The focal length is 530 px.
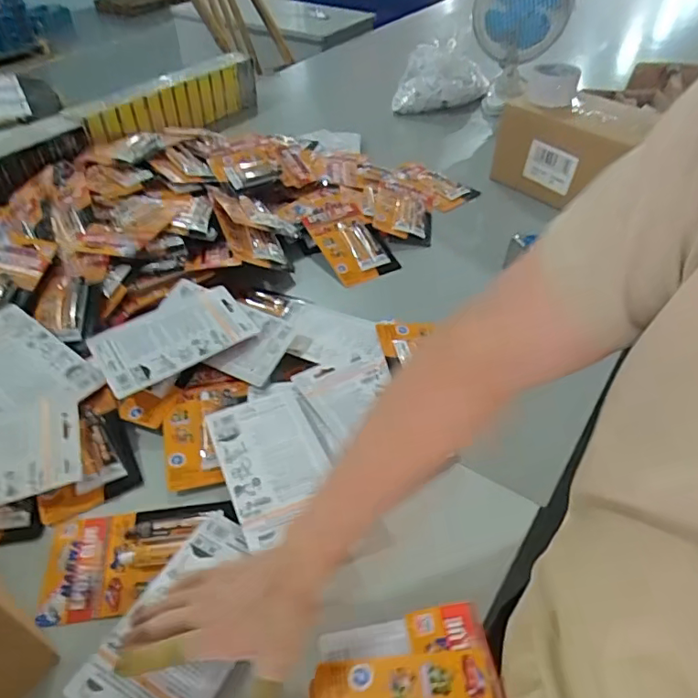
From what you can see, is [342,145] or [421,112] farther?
[421,112]

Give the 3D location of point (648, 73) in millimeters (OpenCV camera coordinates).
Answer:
(690, -635, 1289)

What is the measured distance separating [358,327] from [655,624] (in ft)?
1.80

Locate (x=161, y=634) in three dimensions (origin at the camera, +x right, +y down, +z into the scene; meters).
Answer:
(-0.147, 0.224, 0.405)

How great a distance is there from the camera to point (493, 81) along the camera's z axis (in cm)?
129.6

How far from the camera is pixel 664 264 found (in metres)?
0.26

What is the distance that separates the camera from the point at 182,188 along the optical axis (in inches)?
36.78

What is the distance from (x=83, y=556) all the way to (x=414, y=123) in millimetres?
1175

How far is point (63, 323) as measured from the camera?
2.382 ft

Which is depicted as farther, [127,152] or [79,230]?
[127,152]

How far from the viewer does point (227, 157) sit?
101.6cm

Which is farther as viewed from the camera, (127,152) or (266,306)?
(127,152)

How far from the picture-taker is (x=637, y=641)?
0.26 metres

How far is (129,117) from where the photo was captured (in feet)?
3.71

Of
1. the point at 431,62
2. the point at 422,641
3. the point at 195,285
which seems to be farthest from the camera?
the point at 431,62

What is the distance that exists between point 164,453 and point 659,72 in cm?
137.0

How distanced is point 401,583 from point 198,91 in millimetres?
1211

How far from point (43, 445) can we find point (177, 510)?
16.1 cm

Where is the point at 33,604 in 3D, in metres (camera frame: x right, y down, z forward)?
(-0.303, 0.245, 0.492)

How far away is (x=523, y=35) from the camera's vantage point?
3.924 ft

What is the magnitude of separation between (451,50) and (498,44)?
0.10 m

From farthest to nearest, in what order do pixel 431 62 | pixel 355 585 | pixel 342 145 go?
pixel 431 62
pixel 342 145
pixel 355 585

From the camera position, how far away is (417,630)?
435mm
